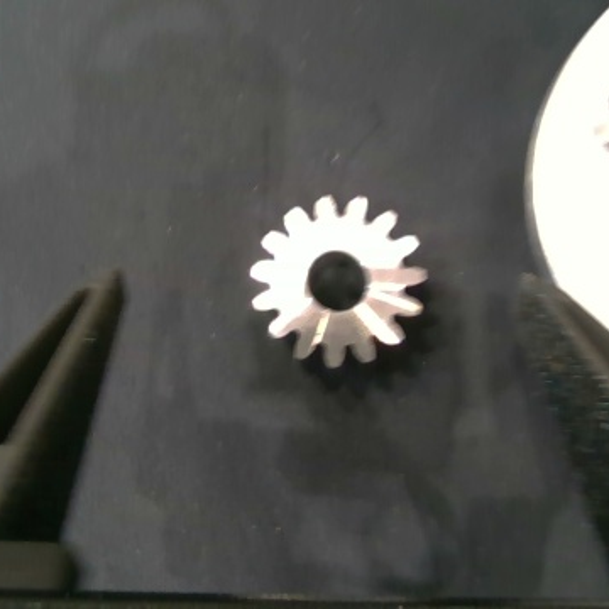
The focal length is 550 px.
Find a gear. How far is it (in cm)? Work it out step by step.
Position in the image: (335, 276)
Edges: (259, 281), (422, 281)
Size in pixels = 422 − 259 = 163 px
True size ≈ 4.5 cm
Distance = focal length × true size / size in pixels = 550 × 4.5 / 163 = 15.2 cm
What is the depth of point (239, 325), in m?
0.161
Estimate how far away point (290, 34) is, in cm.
16.2
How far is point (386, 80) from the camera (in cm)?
15.9
